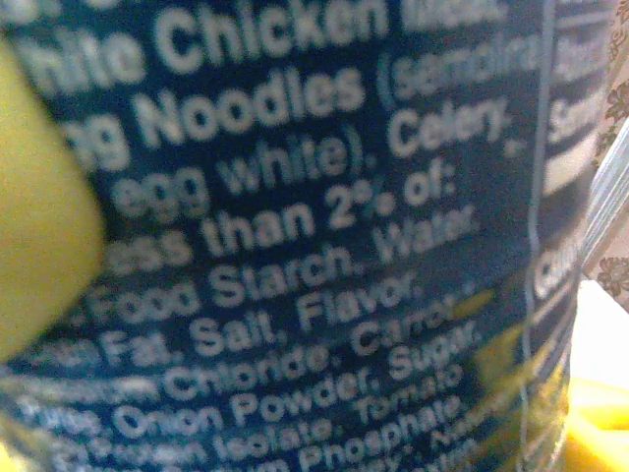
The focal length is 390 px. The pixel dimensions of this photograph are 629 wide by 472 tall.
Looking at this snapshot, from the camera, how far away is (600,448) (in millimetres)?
58

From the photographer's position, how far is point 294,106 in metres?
0.05

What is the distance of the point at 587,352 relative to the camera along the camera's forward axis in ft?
1.76

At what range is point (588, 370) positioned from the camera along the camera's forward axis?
0.51m

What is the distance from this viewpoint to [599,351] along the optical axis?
0.54 metres

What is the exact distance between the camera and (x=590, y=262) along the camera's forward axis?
685 mm
